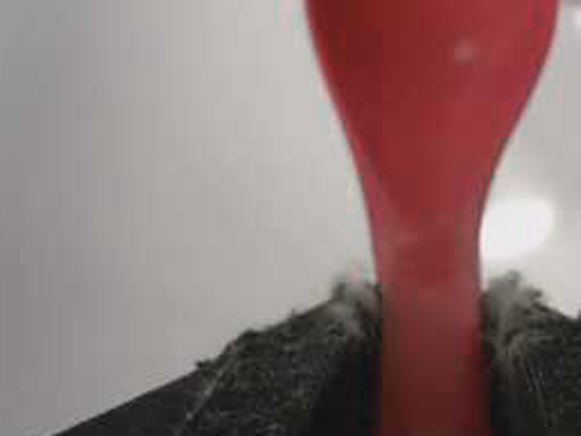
Of the spoon @ 432,41 and the point at 387,364, which one is farther from the camera? the spoon @ 432,41
Compute the norm of the vector from the spoon @ 432,41 to the point at 168,132. about 9.0cm
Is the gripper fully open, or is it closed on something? Closed on something
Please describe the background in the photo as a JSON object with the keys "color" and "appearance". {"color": "light grey", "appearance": "plain and smooth"}
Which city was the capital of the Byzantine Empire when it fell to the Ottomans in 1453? The capital of the Byzantine Empire was Constantinople.
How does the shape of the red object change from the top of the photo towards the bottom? Wide, tapering to a narrow stem
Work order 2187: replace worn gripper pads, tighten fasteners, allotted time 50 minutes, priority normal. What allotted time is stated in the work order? The allotted time stated in the work order is 50 minutes.
